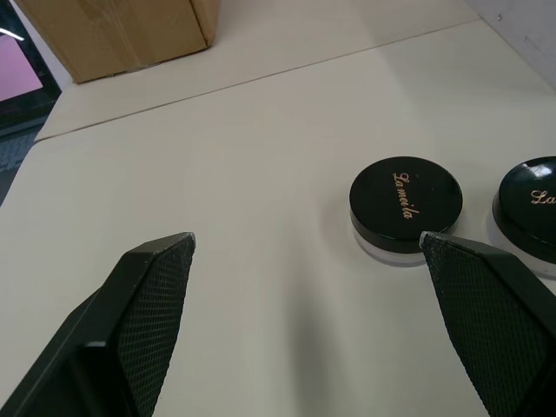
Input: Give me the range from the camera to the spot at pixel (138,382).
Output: 2.5 in
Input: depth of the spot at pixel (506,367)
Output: 2.5 in
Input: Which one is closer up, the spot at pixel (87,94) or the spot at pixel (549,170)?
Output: the spot at pixel (549,170)
